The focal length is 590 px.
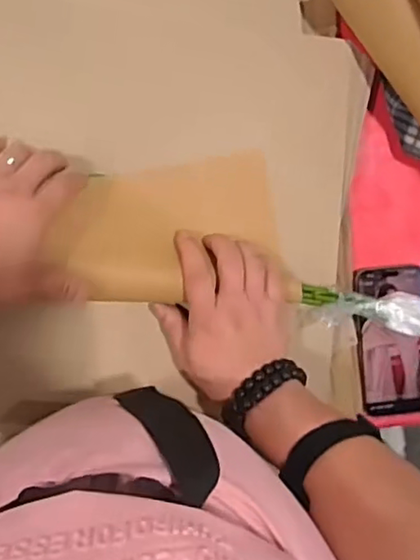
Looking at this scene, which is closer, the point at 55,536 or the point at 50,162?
the point at 55,536

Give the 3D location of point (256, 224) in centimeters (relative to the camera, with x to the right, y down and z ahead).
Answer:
(4.7, -5.7, 58.5)

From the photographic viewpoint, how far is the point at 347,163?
0.58 metres

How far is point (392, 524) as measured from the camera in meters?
0.41

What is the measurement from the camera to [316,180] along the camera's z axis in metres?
0.58

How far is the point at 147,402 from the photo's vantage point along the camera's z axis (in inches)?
17.47

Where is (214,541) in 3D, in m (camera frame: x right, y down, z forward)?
(0.003, 0.124, 0.302)

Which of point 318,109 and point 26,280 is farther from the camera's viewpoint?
point 318,109

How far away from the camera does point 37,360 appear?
579 millimetres

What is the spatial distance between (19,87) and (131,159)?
123 millimetres

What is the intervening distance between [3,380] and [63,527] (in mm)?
294

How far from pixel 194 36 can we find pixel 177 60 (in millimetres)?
31

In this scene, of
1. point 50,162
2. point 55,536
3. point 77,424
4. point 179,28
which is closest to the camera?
point 55,536

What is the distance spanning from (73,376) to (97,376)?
0.03 metres

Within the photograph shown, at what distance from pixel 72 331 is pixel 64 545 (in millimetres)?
298

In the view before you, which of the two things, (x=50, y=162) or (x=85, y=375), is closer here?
(x=50, y=162)

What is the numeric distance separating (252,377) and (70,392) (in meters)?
0.19

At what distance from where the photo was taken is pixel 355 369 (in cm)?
64.2

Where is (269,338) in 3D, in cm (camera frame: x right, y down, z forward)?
(5.3, 5.0, 52.9)

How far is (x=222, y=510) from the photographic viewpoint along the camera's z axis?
35.5 cm

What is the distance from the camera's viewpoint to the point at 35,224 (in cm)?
45.9

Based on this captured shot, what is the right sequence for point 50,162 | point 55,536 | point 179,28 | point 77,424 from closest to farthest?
point 55,536 < point 77,424 < point 50,162 < point 179,28

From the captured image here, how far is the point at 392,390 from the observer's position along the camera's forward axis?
661 millimetres
